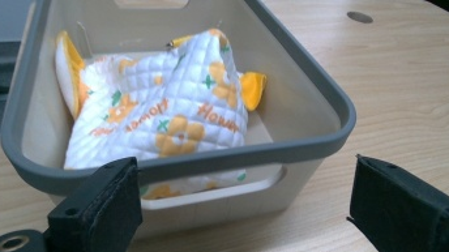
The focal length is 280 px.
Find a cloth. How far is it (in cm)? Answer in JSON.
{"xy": [158, 106], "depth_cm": 16.9}
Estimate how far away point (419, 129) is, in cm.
31.1
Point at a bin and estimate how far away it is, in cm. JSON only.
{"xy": [302, 120], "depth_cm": 21.8}
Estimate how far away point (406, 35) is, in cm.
48.7
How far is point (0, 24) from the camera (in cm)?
118.7
